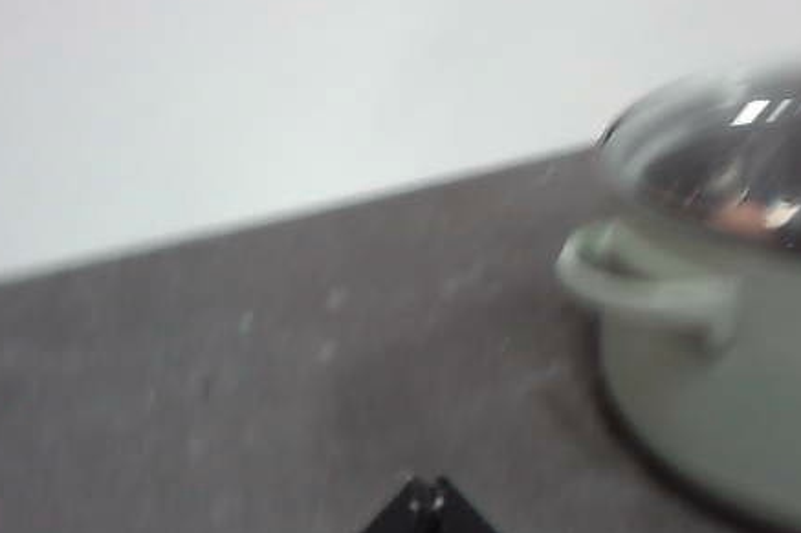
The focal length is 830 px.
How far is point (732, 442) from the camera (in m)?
0.306
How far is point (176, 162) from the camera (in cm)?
71.7
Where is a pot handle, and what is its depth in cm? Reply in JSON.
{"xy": [690, 304], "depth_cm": 27.8}
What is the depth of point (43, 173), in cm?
69.0
